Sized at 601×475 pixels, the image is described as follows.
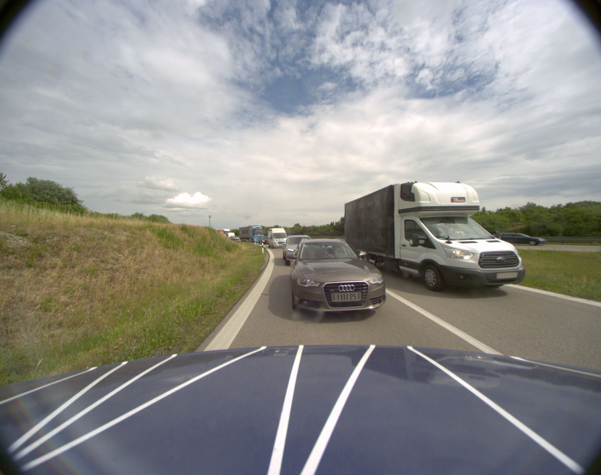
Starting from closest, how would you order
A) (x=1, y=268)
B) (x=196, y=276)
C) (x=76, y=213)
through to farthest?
1. (x=1, y=268)
2. (x=196, y=276)
3. (x=76, y=213)

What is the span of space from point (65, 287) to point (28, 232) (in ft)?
9.66

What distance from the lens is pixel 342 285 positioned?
3.75 meters

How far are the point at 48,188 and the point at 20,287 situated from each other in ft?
221

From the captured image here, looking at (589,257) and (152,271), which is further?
(589,257)

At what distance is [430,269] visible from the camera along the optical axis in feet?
18.3

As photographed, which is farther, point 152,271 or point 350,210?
point 350,210

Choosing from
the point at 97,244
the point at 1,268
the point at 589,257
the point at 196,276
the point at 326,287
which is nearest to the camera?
the point at 326,287

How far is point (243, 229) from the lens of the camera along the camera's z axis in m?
59.0

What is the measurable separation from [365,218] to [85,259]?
10.0 m

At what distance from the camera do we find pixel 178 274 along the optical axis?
31.0 ft

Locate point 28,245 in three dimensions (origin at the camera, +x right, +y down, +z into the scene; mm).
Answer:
(-7799, 157, 6027)

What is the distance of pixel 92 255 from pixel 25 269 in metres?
2.18

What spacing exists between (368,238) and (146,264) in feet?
30.7

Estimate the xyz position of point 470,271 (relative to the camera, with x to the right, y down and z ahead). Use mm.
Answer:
(4145, 782, 5190)

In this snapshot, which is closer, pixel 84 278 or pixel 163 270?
pixel 84 278

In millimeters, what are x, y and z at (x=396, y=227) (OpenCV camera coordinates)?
(3171, -401, 7063)

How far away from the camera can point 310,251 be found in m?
5.76

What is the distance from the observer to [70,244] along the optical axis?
7.13 metres

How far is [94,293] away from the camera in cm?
585

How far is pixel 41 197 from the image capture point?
45169mm

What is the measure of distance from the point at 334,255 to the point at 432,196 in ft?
11.7

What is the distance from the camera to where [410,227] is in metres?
6.45
